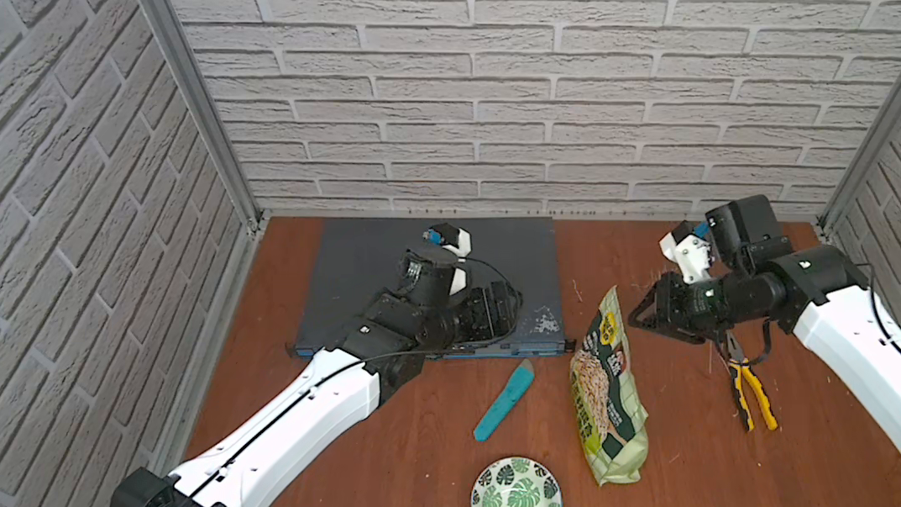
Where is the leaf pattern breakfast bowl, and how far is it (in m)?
(515, 501), 0.862 m
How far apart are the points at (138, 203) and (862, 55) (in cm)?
115.8
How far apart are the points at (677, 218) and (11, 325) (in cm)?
107.7
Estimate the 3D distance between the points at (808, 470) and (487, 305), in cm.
57.1
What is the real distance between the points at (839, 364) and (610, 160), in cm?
71.3
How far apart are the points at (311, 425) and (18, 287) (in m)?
0.432
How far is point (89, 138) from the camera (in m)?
0.790
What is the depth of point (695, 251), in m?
0.746
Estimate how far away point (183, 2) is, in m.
0.930
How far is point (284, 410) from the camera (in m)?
0.506
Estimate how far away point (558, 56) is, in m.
1.005
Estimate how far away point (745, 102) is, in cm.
106.7
